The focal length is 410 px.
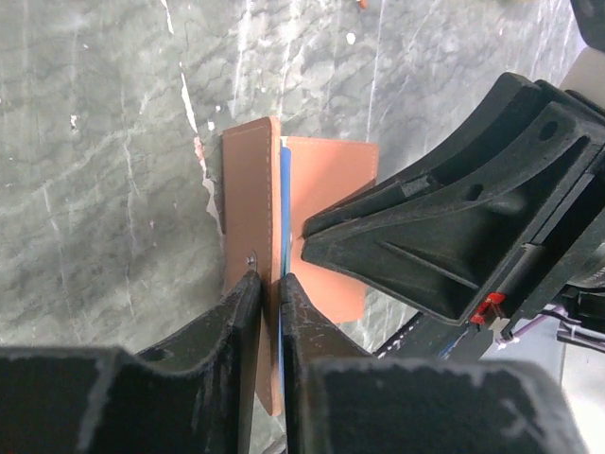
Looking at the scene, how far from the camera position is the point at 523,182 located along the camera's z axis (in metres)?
0.15

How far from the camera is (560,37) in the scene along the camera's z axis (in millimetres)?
506

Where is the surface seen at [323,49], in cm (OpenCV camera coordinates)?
(1.2, -10.0, 23.0)

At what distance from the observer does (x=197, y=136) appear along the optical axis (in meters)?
0.18

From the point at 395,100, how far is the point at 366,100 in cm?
3.3

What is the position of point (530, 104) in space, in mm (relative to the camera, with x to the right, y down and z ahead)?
(97, -52, 176)

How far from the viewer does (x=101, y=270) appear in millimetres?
162

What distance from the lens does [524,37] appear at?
1.407ft

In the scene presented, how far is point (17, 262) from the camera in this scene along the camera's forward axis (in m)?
0.14

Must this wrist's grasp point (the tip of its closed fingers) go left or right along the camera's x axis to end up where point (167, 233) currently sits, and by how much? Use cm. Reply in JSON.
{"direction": "left", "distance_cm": 4.8}

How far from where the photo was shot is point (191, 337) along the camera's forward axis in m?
0.09

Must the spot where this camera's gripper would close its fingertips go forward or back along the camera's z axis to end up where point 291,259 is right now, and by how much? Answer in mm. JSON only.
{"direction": "forward", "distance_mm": 52}

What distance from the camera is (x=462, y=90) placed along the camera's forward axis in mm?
351

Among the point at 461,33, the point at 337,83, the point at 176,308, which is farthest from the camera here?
the point at 461,33

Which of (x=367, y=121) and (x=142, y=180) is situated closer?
(x=142, y=180)

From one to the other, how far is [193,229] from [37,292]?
0.222 feet

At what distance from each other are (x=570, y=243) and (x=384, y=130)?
0.15 m

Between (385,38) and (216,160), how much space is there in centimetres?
15.1

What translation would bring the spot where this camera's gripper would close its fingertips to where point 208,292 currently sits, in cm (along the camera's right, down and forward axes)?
(-3.5, 1.4, 5.2)

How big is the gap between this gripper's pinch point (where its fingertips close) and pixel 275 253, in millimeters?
10

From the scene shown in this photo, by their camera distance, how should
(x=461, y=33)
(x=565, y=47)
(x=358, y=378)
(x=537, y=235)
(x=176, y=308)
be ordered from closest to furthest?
(x=358, y=378), (x=537, y=235), (x=176, y=308), (x=461, y=33), (x=565, y=47)

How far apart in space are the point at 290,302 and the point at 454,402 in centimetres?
8.0

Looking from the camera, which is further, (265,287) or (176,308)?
(176,308)

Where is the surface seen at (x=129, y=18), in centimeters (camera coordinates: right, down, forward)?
(-6.7, -8.0, 15.4)

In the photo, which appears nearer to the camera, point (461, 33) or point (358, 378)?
point (358, 378)

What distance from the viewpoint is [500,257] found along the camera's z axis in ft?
0.56

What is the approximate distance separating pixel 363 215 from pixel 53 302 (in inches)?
5.42
